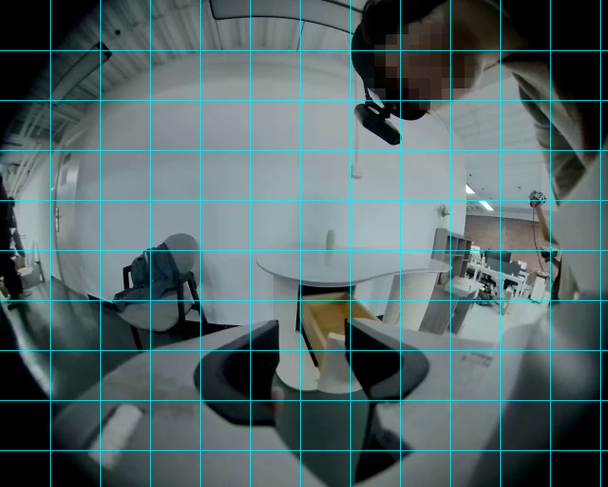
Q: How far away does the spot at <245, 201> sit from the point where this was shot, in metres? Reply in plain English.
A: Depth: 0.858 m.
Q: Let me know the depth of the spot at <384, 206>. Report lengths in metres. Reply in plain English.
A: Maybe 1.077 m.
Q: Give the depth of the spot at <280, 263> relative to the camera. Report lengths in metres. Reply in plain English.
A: 0.517 m or so.
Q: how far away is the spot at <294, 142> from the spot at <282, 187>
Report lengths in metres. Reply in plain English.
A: Just about 0.340 m.
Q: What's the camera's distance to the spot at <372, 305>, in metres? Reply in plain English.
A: It's 1.250 m away.
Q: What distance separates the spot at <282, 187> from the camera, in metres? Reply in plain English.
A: Roughly 0.894 m from the viewpoint.
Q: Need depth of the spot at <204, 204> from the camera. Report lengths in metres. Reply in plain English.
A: The spot at <204, 204> sits about 0.802 m away.
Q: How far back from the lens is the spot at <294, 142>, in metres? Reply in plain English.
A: Roughly 0.853 m from the viewpoint.
